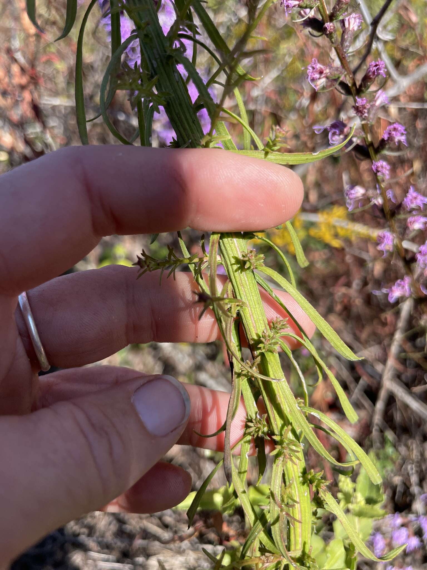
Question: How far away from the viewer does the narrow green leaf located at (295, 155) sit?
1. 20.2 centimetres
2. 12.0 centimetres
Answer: 2

